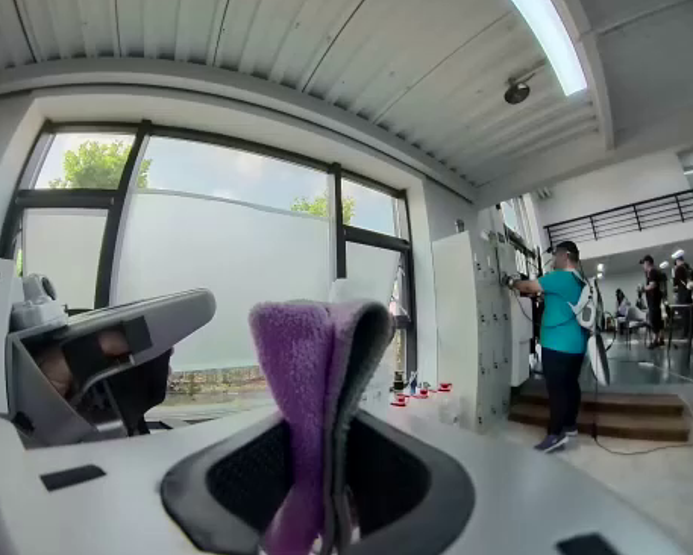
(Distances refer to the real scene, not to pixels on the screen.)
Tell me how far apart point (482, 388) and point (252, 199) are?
247.3 centimetres

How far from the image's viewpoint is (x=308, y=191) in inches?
77.23

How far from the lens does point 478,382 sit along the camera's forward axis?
1.680 meters

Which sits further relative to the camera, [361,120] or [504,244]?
[504,244]

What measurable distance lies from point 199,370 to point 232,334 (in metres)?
0.339

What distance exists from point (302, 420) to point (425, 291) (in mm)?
2281

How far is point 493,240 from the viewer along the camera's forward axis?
216.8 cm

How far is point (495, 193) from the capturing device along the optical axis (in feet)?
8.822

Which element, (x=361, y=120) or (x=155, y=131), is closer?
(x=155, y=131)

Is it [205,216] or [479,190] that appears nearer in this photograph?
[205,216]

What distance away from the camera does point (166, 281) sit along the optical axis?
1.231 metres

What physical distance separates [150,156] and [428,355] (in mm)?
2934

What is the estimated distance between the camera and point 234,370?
1404 mm

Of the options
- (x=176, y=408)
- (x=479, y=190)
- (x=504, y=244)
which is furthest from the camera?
(x=479, y=190)

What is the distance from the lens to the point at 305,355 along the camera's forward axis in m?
0.087

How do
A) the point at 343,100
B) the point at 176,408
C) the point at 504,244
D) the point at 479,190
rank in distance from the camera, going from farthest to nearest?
1. the point at 479,190
2. the point at 504,244
3. the point at 343,100
4. the point at 176,408

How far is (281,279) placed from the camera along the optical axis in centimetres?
167.5

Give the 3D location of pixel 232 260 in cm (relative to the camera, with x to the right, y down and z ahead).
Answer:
(-80.3, -13.4, 150.2)

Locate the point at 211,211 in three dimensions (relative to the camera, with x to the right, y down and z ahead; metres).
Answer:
(-0.969, -0.499, 1.472)

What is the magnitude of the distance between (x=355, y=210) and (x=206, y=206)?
1354 mm

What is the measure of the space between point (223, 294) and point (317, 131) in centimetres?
147.8

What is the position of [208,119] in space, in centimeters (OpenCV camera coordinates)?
(-99.5, -122.6, 136.1)

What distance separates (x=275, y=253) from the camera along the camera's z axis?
1687mm
